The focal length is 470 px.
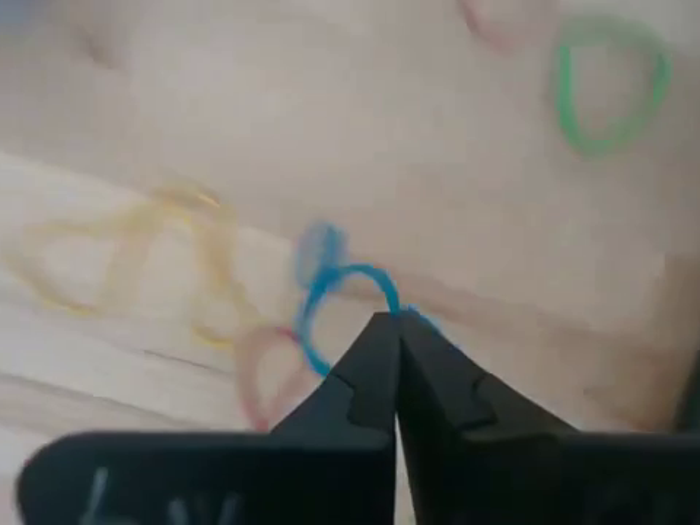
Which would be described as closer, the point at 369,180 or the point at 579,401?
the point at 369,180

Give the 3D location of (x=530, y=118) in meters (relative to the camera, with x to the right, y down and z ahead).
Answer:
(0.082, -0.066, 0.216)

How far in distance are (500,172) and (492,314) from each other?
0.216 ft

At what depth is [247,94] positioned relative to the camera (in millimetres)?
203

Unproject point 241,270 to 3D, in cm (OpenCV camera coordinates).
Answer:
(-4.8, 0.3, 21.0)

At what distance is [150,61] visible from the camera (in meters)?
0.20

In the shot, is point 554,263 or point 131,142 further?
point 554,263

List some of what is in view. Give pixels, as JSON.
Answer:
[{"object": "blue rubber band", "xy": [320, 298]}]

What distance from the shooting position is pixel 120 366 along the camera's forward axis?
0.21m

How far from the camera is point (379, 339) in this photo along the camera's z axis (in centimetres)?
8.9

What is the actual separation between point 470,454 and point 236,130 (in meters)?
0.18

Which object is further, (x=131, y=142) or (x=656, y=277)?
(x=656, y=277)

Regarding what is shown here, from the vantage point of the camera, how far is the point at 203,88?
7.88 inches

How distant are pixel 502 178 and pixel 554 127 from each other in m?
0.03

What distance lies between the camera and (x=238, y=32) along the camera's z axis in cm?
19.9

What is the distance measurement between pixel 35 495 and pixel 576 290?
0.23 m

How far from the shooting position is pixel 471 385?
0.231ft

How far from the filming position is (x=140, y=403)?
0.21m
